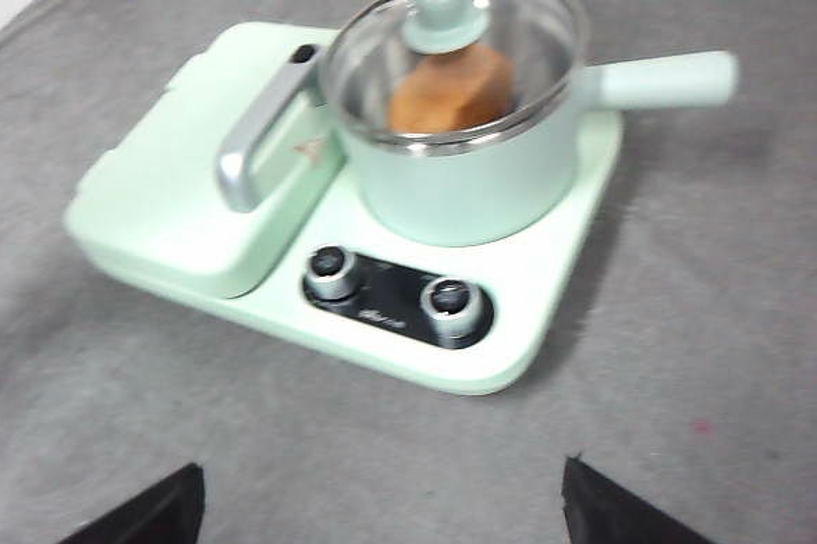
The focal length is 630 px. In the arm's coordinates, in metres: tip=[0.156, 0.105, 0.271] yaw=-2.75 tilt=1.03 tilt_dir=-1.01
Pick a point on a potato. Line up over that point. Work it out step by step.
Potato: at (447, 92)
Going straight down, the gripper lands: below the picture
Gap right in the picture: about 0.009 m
Gap up in the picture: about 0.283 m
Picture right, in the arm's axes = (cos(yaw), sin(yaw)) = (cos(-2.75), sin(-2.75)) = (-0.924, -0.382)
Picture up, in the arm's axes = (-sin(yaw), cos(yaw)) = (0.382, -0.924)
Move = gap right * picture right + gap up * picture up = 0.009 * (-0.924, -0.382) + 0.283 * (0.382, -0.924) = (0.100, -0.265) m
Target = tip + move = (0.156, 0.105) + (0.100, -0.265) = (0.256, -0.160) m
Length of the move = sqrt(0.100^2 + (-0.265)^2) = 0.283 m
Lined up to begin with (within 0.02 m)? 0.283 >= 0.02, so no
